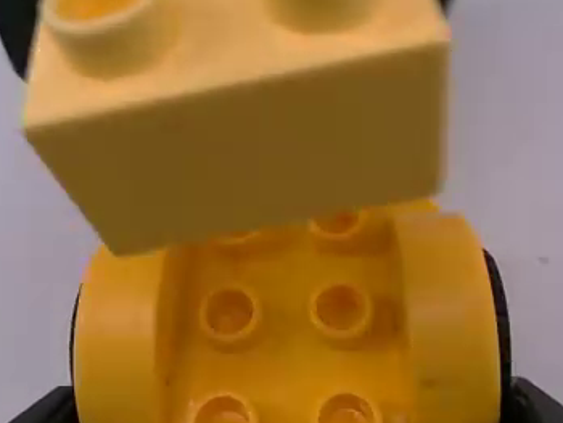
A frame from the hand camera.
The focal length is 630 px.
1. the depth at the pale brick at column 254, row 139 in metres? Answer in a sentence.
The pale brick at column 254, row 139 lies at roughly 0.049 m from the camera.
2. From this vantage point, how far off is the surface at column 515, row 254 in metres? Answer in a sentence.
The camera's distance to the surface at column 515, row 254 comes out to 0.117 m.
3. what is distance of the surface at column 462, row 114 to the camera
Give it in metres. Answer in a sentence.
The range from the camera to the surface at column 462, row 114 is 0.139 m.
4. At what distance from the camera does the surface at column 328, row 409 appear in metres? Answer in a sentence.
Measured from the camera, the surface at column 328, row 409 is 0.077 m away.
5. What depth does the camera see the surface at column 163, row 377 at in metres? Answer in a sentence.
The surface at column 163, row 377 lies at roughly 0.079 m from the camera.
